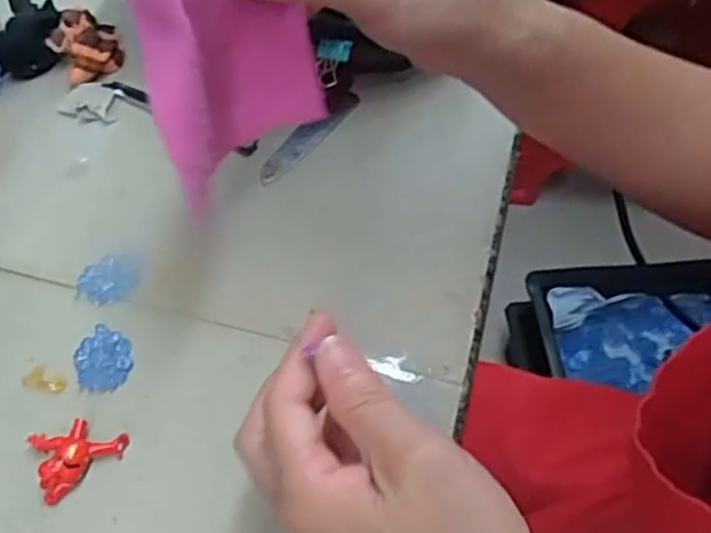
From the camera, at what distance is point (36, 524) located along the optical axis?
0.989 ft

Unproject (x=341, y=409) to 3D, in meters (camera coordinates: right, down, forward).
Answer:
(-0.007, 0.050, 0.242)

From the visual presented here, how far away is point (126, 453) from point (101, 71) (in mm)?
289

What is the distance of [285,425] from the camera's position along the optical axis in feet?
0.803

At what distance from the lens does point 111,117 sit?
0.465 metres

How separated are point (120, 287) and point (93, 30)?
0.691 feet

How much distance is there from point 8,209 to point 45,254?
0.153 feet

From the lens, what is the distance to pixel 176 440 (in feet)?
1.105

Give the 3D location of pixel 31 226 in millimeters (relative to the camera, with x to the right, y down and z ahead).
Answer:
(-203, -26, 405)

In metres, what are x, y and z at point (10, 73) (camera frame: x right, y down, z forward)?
(-0.252, -0.142, 0.480)

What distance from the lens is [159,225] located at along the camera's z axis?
1.367ft

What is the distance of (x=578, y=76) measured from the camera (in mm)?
350

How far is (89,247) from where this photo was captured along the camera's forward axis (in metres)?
0.397

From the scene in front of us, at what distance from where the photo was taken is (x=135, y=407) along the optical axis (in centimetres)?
34.2

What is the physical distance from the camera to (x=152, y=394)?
0.348 metres
